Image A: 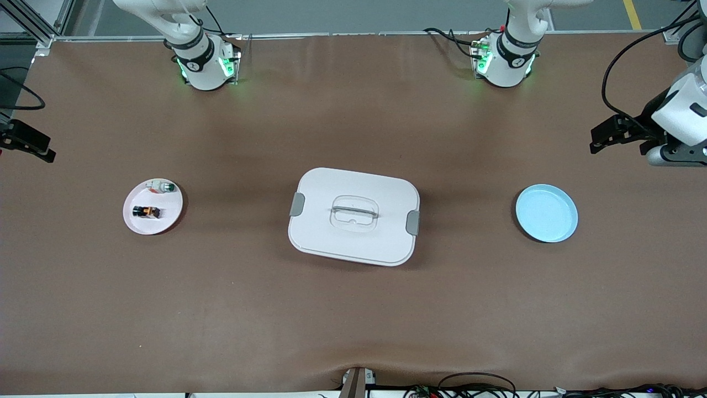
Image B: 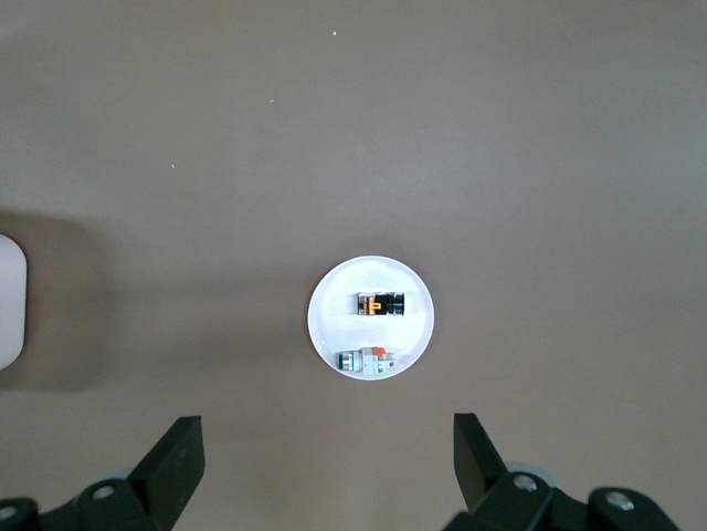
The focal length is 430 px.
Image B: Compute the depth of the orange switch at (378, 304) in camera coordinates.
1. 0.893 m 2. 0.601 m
2. 0.601 m
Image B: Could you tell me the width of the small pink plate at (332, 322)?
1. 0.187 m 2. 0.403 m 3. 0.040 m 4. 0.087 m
1. 0.187 m
